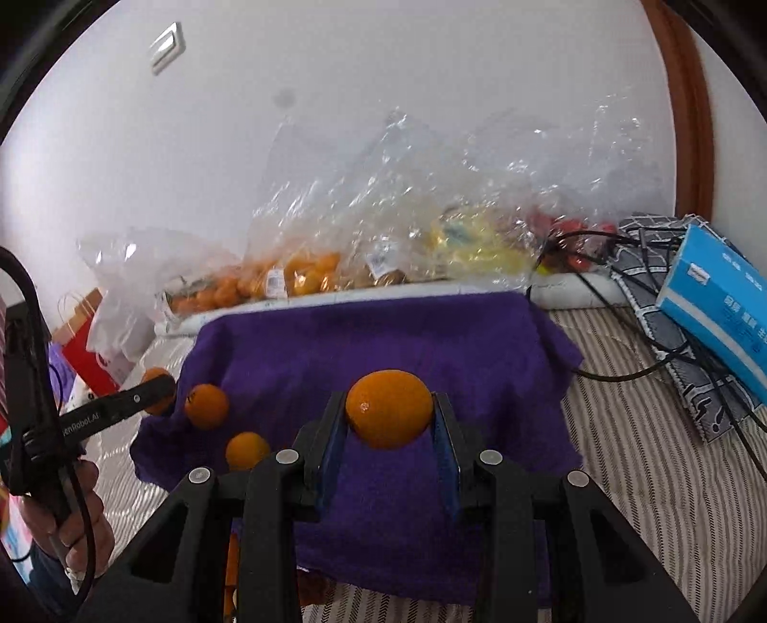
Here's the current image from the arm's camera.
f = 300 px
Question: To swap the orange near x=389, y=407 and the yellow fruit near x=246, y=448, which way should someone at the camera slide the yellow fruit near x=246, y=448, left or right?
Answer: right

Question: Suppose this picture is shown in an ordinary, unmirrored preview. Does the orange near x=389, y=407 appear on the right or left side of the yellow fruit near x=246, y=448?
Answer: right

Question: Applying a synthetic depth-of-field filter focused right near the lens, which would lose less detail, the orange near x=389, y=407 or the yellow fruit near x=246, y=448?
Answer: the orange

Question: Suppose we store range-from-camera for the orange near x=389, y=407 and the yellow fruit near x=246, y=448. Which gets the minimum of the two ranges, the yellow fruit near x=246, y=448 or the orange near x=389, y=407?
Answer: the orange

